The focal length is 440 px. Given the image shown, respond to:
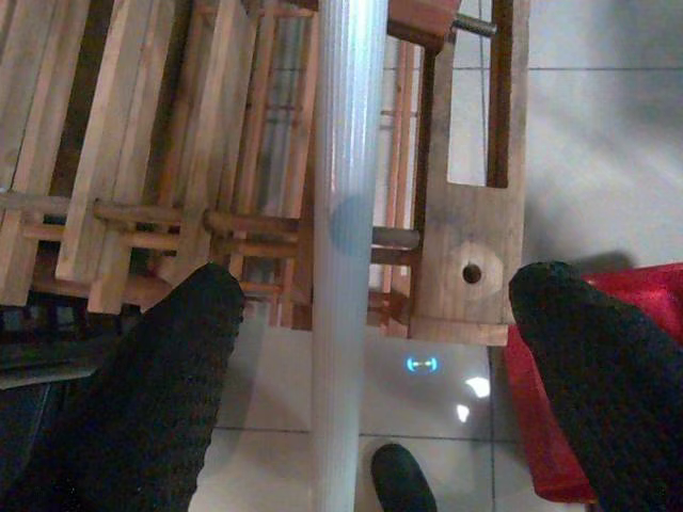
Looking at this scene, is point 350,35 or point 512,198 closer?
point 350,35

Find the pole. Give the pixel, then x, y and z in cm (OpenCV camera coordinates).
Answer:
(348, 214), at (0.1, -1.2, 13.9)

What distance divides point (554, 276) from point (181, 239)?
0.141 meters

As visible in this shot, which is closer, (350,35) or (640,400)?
(640,400)

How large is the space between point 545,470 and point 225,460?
1.423 feet

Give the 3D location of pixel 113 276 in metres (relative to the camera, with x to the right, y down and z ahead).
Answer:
(-0.104, 0.011, 0.198)

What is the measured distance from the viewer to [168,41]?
0.696 ft

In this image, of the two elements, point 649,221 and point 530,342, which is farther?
point 649,221

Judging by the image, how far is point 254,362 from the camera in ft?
2.068

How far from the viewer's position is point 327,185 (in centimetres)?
13.5

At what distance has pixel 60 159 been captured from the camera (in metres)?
0.216

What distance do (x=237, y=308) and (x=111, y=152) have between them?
0.135 metres

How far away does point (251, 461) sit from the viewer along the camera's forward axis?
0.607m

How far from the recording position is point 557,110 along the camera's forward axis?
67.5cm

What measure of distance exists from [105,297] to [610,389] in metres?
0.195

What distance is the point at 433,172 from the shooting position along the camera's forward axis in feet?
0.588

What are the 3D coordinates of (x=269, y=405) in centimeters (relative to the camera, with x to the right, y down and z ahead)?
(-10.6, 21.5, 61.9)

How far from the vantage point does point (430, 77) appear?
0.590ft
